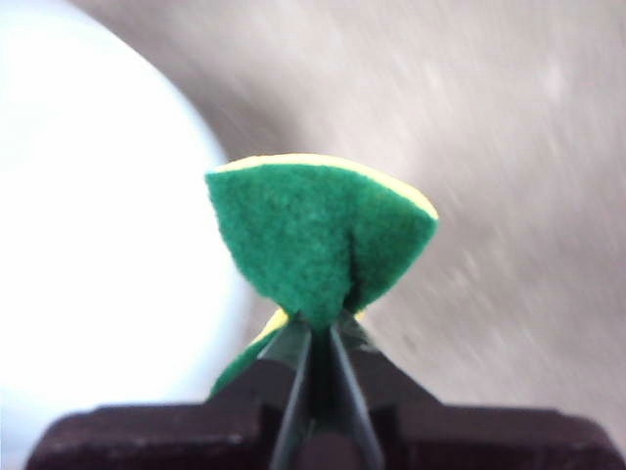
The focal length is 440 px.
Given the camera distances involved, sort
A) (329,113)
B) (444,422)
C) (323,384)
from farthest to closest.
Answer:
(329,113), (323,384), (444,422)

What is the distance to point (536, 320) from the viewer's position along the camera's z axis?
0.247 m

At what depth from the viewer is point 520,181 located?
0.874ft

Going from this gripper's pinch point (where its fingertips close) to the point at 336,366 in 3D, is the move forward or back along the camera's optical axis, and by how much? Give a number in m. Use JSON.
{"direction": "back", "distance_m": 0.033}

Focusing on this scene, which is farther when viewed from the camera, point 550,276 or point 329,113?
point 329,113

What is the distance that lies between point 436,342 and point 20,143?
0.276 metres

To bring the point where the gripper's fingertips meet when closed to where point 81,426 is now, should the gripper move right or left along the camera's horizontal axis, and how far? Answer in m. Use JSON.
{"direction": "left", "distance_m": 0.029}

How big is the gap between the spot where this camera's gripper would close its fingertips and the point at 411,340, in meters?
0.129

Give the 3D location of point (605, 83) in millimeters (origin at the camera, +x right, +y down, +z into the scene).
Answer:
(178, -94, 276)

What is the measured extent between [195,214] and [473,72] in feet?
0.650

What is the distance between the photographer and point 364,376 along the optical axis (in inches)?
3.54

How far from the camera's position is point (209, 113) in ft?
0.949

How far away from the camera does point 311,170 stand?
4.92 inches

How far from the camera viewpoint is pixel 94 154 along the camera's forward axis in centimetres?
27.5

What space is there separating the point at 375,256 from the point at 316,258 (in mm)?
18

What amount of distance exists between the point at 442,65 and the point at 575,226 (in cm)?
13.0

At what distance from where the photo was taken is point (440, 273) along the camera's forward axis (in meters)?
0.256

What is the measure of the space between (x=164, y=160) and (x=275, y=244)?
178mm

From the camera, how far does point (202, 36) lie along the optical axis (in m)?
0.301

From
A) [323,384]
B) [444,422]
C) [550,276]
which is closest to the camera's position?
[444,422]

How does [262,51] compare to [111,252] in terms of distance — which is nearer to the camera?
[111,252]

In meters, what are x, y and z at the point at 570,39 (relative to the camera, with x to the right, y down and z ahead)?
(0.161, -0.125, 0.284)

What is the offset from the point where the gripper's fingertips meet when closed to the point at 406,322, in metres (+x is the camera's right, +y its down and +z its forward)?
(0.049, 0.024, 0.116)

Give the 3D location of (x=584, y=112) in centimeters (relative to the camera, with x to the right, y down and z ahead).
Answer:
(16.2, -7.5, 27.3)

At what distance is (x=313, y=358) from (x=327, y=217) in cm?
3.8

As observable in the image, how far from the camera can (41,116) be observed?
10.79 inches

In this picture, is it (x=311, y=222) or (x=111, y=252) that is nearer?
(x=311, y=222)
